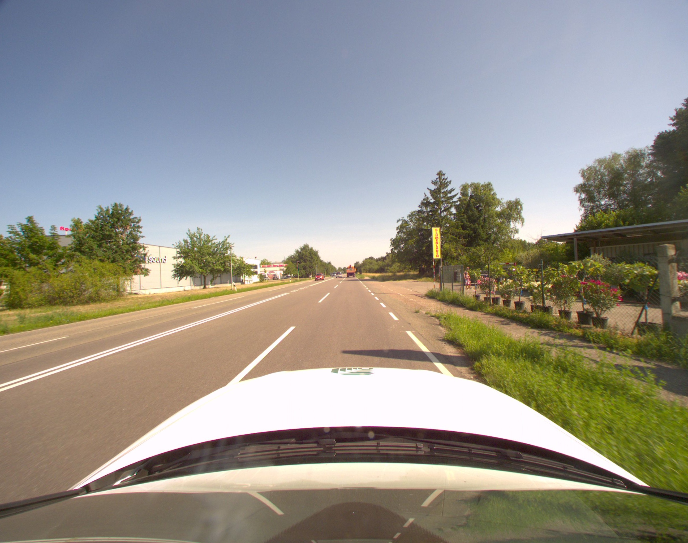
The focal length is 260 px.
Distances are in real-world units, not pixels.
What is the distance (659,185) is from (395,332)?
33.2 metres

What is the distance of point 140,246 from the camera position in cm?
2378

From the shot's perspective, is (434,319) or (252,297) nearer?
(434,319)

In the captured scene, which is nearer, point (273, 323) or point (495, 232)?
point (273, 323)

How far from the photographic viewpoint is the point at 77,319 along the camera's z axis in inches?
421

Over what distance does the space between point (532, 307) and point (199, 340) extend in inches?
343

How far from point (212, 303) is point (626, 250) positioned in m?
24.7

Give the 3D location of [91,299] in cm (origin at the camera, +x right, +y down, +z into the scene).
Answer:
(-1704, 195, 1706)

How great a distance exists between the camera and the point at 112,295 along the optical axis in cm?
1721

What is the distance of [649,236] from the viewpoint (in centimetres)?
1429

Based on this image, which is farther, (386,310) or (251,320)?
(386,310)

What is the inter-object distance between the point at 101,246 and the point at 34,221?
6.16 meters

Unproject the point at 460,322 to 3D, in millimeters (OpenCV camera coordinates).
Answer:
(2496, 1174, 5779)

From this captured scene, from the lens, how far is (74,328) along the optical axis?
8.97 meters

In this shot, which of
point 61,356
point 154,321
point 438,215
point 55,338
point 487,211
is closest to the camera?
point 61,356

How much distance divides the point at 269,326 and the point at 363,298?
25.7 feet

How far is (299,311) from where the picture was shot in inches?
398

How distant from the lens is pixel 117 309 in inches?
549

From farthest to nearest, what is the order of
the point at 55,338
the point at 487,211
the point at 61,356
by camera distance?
the point at 487,211, the point at 55,338, the point at 61,356

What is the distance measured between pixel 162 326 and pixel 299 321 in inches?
163

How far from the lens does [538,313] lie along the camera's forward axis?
278 inches

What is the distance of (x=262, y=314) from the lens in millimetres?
9457

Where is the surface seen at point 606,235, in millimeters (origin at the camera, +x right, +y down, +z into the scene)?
(15601, -2093, 15574)
